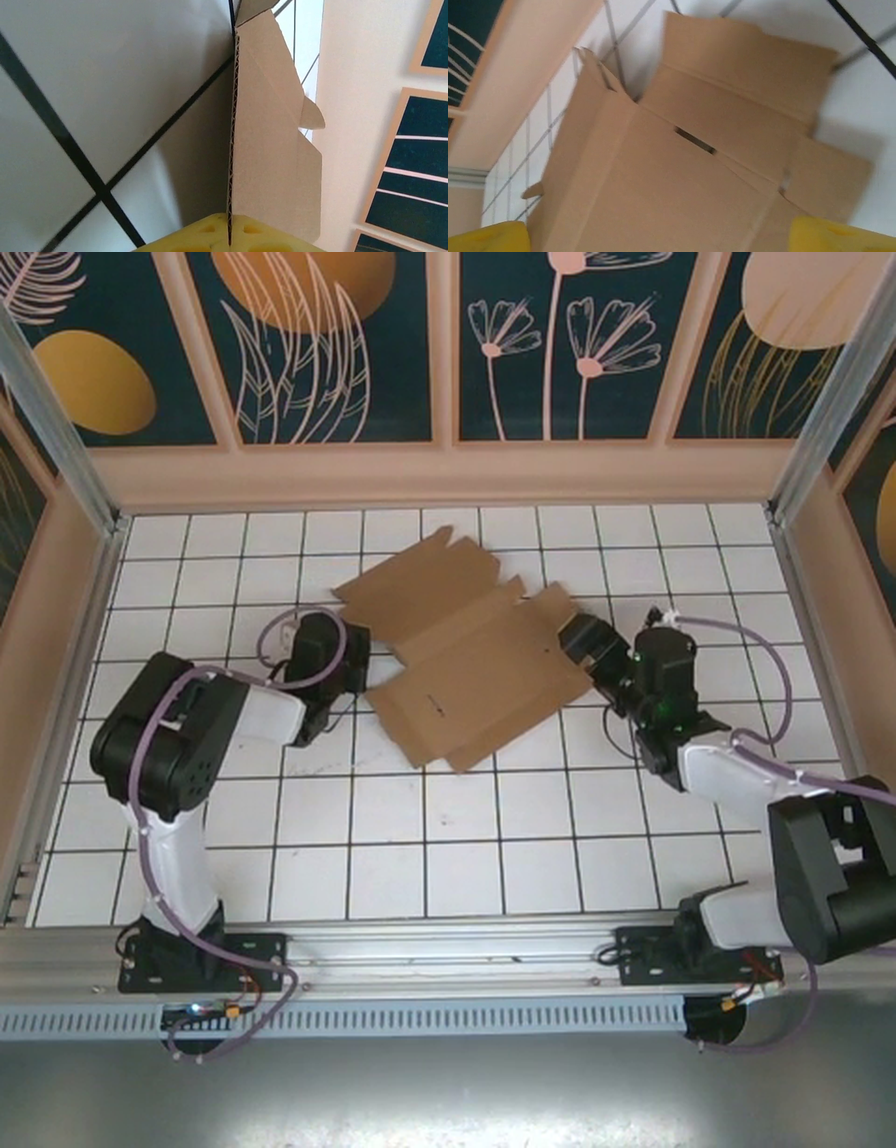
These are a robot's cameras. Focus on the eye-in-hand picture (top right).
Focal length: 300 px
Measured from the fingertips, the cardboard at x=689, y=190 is 13.3 cm away.
